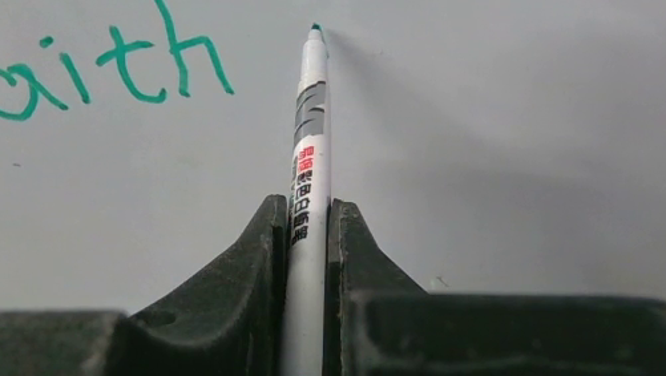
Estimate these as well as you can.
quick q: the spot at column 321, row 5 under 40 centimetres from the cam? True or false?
True
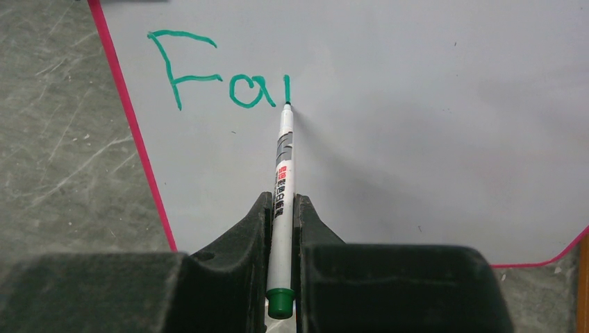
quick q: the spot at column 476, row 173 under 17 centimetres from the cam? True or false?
False
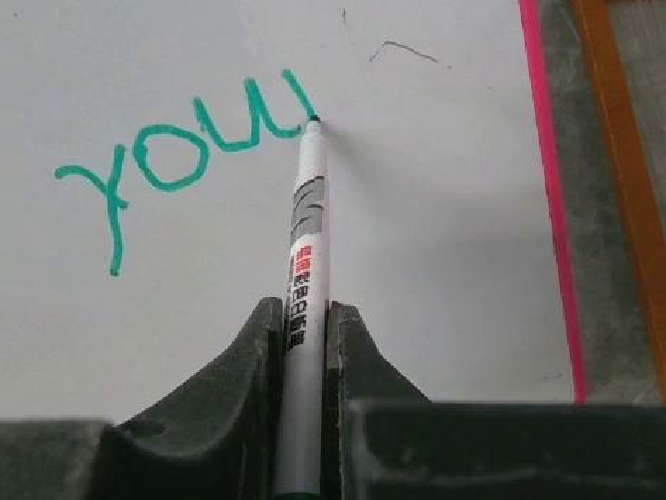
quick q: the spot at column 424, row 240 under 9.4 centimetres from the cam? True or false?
False
